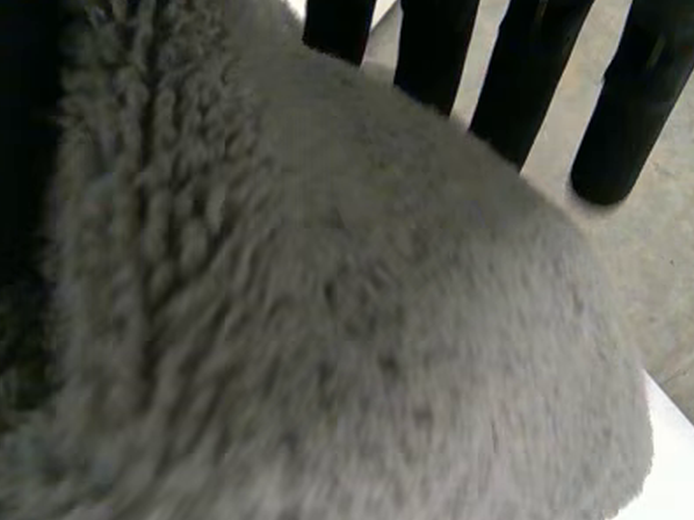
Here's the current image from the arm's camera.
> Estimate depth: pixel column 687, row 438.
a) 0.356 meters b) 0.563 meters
b) 0.563 meters
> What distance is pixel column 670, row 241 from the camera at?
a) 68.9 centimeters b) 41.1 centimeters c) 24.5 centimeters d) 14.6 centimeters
a) 68.9 centimeters
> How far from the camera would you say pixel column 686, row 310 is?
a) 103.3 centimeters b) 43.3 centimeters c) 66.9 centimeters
c) 66.9 centimeters
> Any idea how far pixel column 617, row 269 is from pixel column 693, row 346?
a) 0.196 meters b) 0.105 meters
b) 0.105 meters
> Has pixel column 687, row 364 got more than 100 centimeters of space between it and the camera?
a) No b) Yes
a) No
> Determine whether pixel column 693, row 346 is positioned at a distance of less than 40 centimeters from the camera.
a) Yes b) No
b) No
